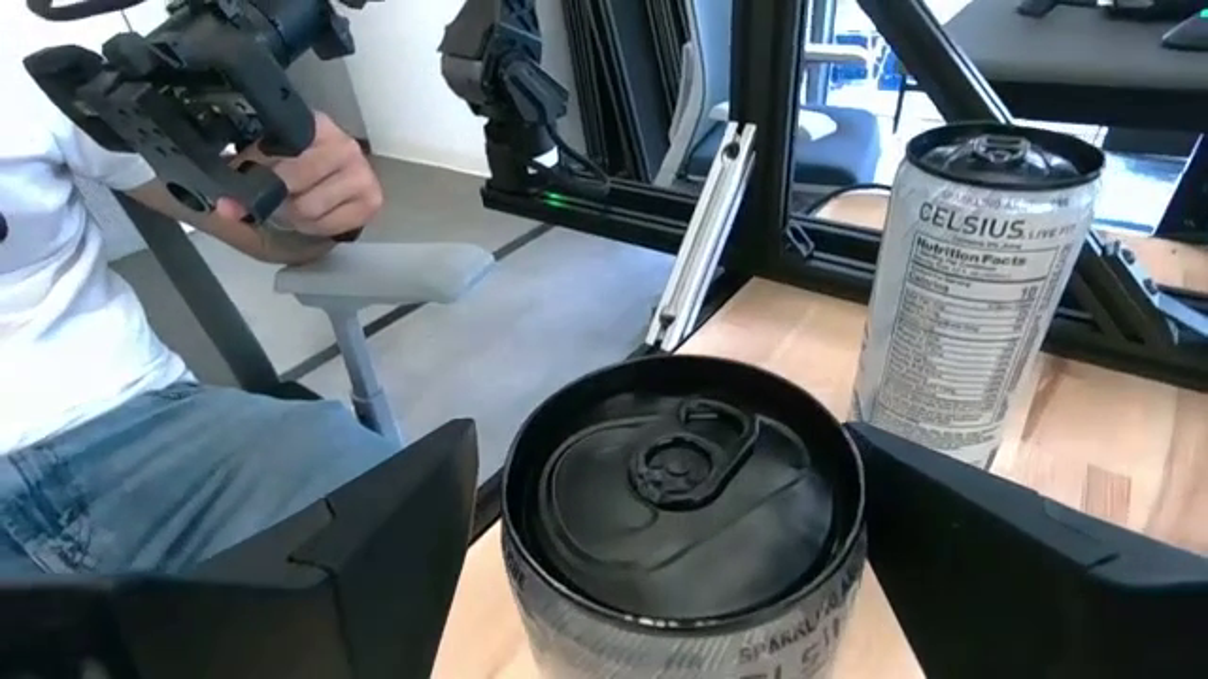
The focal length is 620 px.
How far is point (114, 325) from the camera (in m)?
0.53
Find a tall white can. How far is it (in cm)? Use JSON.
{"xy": [995, 185], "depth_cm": 17.2}
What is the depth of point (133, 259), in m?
0.66
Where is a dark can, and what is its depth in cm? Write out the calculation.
Pixel: (686, 472)
Edges: (503, 517), (861, 517)
Apparent size = 861 − 503 = 358 px
Actual size ≈ 5.0 cm
Depth = focal length × actual size / apparent size = 620 × 5.0 / 358 = 8.7 cm
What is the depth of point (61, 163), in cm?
50.4
